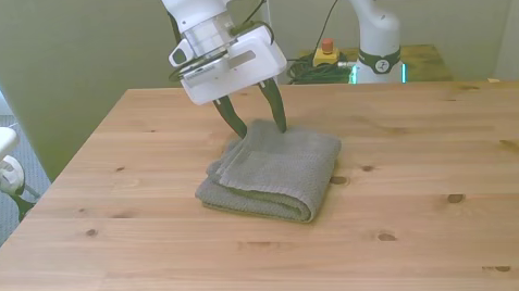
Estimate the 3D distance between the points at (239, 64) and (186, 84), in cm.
12.1
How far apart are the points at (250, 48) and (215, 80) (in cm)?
9.9
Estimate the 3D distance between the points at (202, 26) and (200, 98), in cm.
14.7
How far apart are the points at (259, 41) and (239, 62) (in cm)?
5.5
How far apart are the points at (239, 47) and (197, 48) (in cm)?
6.8
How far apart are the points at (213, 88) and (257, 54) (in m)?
0.116
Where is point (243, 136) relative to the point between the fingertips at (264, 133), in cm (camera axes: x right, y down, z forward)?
-4.1, 0.6, 0.9
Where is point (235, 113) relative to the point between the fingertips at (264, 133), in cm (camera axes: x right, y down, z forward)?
-5.5, -3.6, 0.7
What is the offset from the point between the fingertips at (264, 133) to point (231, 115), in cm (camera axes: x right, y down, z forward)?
-6.0, -3.2, -0.5
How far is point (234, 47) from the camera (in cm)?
69.4
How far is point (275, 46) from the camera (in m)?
0.698
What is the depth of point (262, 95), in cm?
72.7
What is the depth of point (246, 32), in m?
0.691
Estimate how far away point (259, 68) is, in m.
0.697
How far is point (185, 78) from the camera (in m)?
0.756
